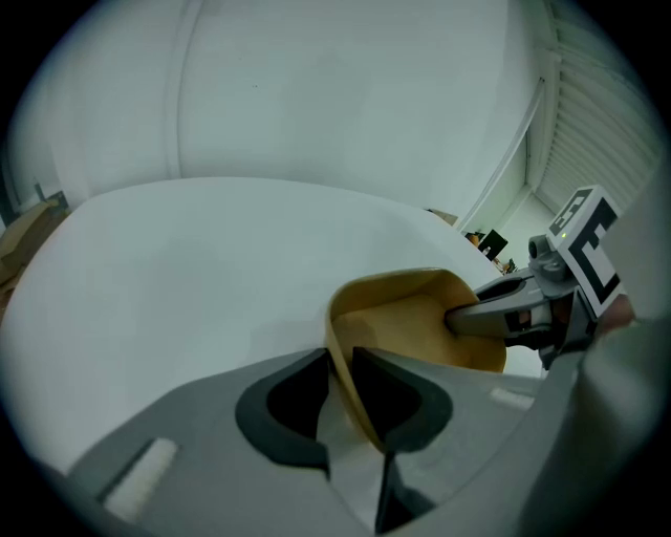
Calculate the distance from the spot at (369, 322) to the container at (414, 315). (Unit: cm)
5.0 cm
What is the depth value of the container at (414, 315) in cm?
14.4 cm
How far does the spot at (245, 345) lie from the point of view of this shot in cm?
10.1 cm
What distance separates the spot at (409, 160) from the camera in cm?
50.8 cm
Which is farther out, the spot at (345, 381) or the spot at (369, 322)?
the spot at (369, 322)
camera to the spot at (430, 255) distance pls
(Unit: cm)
28.6 cm
